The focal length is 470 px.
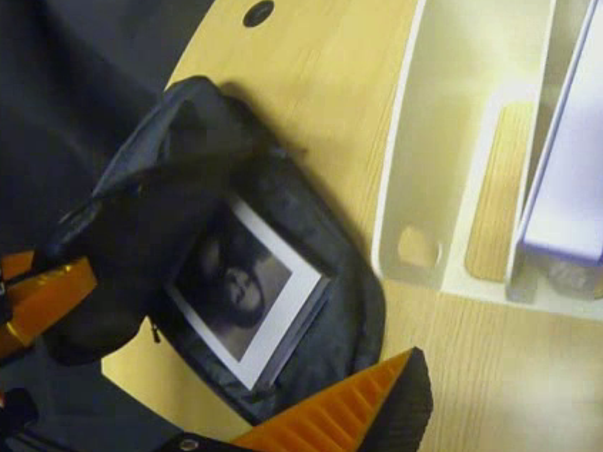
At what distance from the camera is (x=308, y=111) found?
1.700 ft

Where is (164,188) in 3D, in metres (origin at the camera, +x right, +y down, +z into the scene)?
(-0.121, -0.030, 0.380)

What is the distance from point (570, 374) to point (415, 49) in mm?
296

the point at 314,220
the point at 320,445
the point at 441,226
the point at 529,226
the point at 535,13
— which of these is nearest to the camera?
the point at 320,445

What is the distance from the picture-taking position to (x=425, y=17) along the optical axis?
258 mm

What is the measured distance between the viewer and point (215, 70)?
0.662 meters

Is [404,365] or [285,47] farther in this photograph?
[285,47]

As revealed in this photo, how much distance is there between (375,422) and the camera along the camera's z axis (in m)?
0.111

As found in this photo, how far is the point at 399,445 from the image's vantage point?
0.376ft

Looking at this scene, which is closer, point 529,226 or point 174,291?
point 529,226

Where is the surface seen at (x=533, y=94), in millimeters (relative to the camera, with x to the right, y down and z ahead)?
(199, -133, 349)

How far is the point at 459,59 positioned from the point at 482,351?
10.54 inches

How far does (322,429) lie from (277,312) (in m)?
0.320

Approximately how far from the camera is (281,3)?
616mm

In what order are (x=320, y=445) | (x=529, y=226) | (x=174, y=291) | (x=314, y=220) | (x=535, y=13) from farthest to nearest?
(x=174, y=291)
(x=314, y=220)
(x=535, y=13)
(x=529, y=226)
(x=320, y=445)

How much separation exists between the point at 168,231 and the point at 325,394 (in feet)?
1.128

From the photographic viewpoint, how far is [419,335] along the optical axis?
0.381 meters

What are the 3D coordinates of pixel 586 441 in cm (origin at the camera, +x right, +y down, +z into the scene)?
(19.6, 20.5, 27.6)

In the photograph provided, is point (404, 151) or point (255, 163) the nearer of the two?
point (404, 151)

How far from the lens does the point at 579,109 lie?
0.128 m

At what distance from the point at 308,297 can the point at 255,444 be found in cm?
30.5

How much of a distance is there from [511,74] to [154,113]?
0.450m

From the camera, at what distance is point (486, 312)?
347mm
